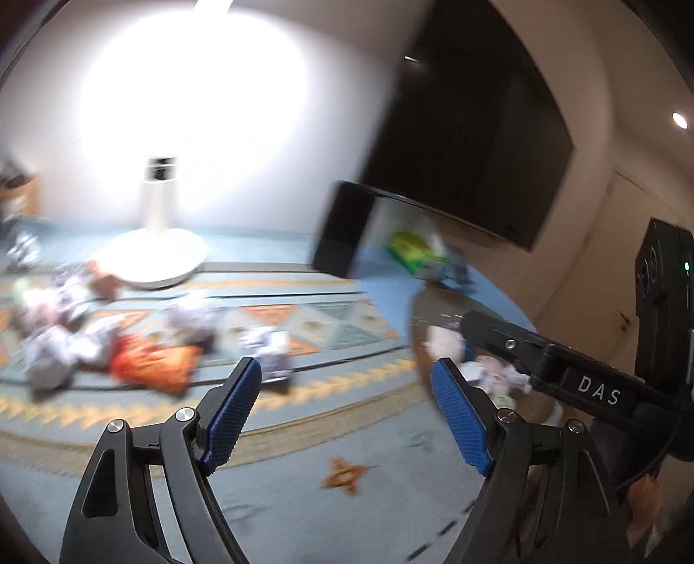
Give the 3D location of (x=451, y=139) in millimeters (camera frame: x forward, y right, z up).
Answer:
(426, 207, 289)

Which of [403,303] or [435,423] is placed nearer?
[435,423]

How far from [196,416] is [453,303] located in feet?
1.346

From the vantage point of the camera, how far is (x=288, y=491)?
16.3 centimetres

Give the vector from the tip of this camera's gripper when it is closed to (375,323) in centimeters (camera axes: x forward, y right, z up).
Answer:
(26.4, 4.8, -1.6)

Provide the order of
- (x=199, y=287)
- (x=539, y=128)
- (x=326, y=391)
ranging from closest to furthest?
1. (x=326, y=391)
2. (x=199, y=287)
3. (x=539, y=128)

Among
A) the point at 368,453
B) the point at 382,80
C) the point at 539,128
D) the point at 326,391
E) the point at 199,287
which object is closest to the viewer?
the point at 368,453

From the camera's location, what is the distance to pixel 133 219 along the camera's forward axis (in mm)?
343

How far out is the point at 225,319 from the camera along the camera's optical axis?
0.963 ft

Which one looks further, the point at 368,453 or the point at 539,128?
the point at 539,128

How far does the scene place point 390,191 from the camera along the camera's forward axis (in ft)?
1.451

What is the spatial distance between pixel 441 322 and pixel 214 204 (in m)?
0.426

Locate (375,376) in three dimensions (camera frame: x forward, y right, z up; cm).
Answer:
(30.5, 3.8, -10.4)

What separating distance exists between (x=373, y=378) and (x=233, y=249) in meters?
0.305

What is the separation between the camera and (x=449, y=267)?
611 millimetres

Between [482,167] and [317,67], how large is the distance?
1.362ft

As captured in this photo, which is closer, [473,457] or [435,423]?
[473,457]

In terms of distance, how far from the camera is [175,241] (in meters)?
0.349

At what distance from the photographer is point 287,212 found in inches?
19.46

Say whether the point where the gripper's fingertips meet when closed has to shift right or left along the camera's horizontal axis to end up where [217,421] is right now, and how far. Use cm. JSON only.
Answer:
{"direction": "left", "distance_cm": 4.0}

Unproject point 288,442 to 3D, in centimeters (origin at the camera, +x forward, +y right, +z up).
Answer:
(20.1, -4.8, -13.3)

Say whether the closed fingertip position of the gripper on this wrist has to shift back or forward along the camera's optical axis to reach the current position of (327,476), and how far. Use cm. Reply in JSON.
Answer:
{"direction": "forward", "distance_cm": 5.4}

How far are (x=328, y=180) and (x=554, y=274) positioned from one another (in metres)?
1.954

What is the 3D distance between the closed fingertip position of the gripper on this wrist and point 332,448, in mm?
135

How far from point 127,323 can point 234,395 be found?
24.4 cm

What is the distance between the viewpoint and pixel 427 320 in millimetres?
369

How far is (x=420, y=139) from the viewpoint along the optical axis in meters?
0.400
